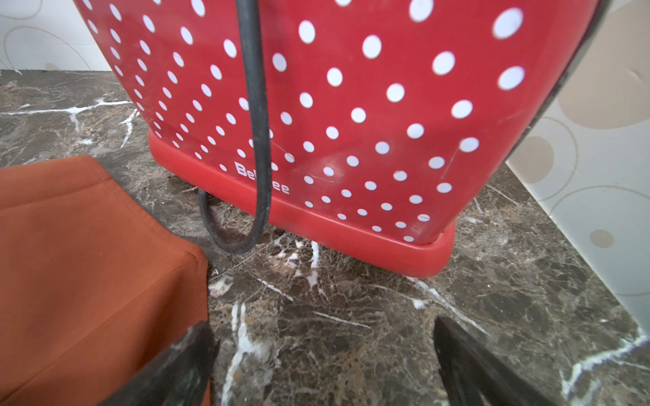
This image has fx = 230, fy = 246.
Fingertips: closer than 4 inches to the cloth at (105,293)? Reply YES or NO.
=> NO
